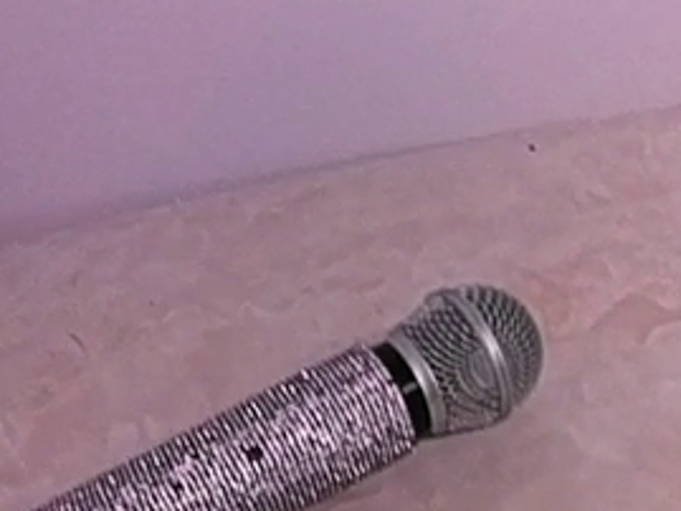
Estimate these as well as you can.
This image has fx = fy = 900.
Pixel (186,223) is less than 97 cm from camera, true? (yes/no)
yes
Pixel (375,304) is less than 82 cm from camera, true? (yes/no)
yes
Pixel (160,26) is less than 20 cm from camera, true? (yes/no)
no
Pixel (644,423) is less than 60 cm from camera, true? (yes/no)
yes
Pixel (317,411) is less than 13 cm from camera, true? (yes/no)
no
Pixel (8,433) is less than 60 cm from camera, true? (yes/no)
yes
